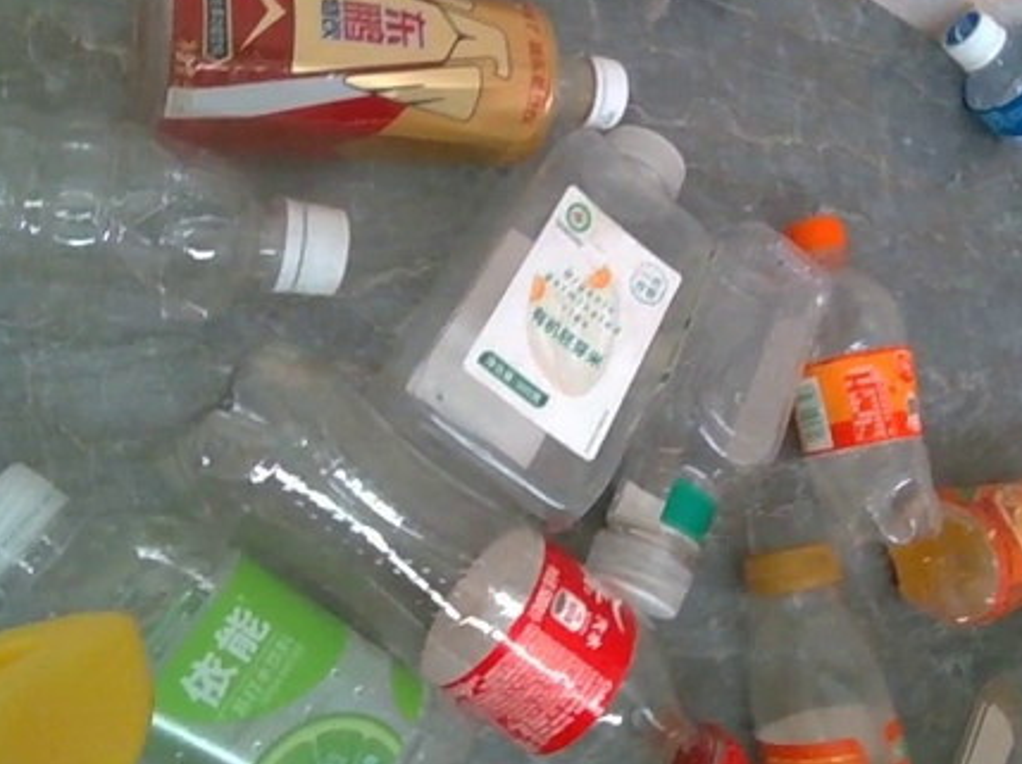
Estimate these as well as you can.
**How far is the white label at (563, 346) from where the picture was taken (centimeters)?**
Its depth is about 34.0 centimeters.

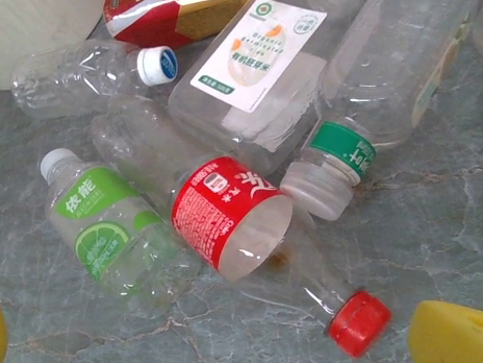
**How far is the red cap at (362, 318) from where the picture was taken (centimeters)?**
Its depth is about 18.9 centimeters.

